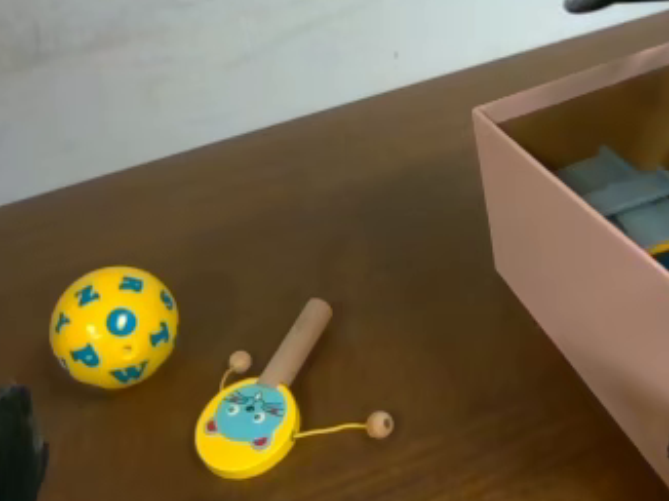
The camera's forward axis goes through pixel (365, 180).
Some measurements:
Question: vector from the fingertips to the wooden handle, camera axes (x right, y forward, z up), in meters?
Answer: -0.032, 0.251, -0.050

Question: In the camera frame (x right, y forward, z up), what are the coordinates of the one-eyed yellow ball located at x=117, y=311 if the origin is placed at the point where the gripper's fingertips meet? Use meters.
Answer: -0.121, 0.236, -0.031

